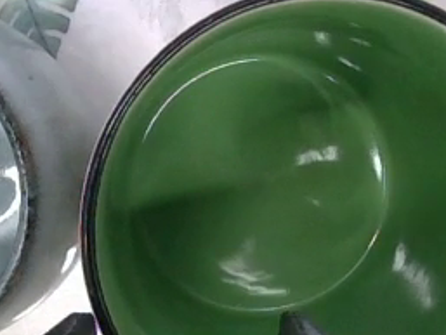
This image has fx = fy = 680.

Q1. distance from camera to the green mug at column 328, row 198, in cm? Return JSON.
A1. {"result_cm": 23.5}

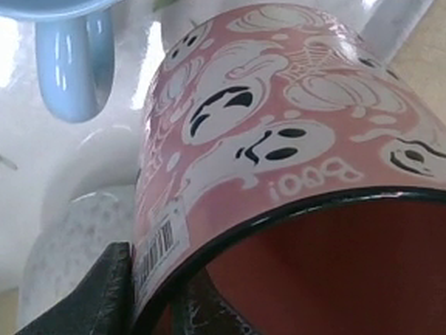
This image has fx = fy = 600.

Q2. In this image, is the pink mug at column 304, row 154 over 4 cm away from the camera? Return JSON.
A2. {"result": true}

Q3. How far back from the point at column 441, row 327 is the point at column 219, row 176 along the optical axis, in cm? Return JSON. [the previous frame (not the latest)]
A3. {"result_cm": 6.7}

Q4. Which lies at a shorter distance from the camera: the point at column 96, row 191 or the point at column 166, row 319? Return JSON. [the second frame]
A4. {"result": "point at column 166, row 319"}

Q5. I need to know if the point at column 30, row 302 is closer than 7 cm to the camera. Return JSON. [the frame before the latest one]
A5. {"result": false}

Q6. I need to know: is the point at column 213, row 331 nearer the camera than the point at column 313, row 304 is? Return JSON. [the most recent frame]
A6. {"result": true}

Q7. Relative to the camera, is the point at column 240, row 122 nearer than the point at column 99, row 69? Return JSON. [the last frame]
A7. {"result": true}

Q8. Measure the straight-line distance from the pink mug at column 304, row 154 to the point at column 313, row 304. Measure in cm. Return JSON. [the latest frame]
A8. {"result_cm": 7.6}

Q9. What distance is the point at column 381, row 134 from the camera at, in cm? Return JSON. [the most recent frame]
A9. {"result_cm": 11.2}

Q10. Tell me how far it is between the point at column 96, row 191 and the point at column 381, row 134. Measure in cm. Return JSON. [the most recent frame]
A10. {"result_cm": 17.6}

